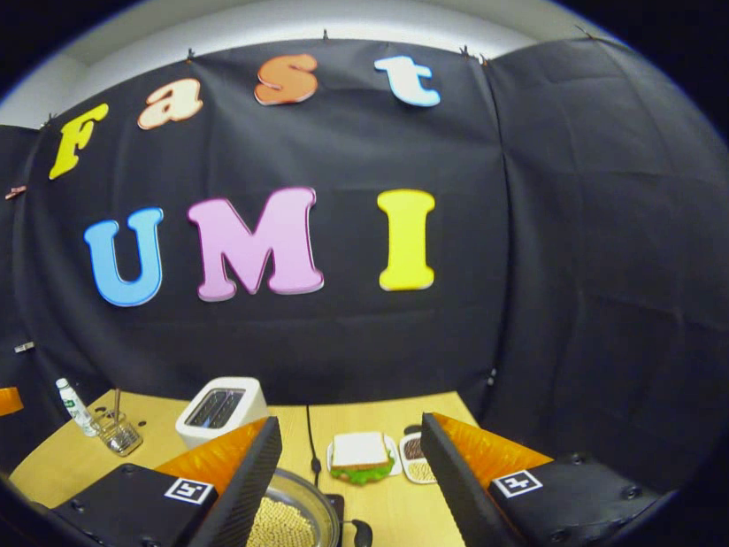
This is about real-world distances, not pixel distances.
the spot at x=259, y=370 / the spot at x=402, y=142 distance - 34.8 inches.
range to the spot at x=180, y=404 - 25.8 inches.
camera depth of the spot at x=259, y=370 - 30.2 inches.
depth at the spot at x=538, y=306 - 29.4 inches.
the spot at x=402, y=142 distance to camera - 30.1 inches.
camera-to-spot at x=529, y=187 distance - 29.5 inches.
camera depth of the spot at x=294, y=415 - 24.8 inches.
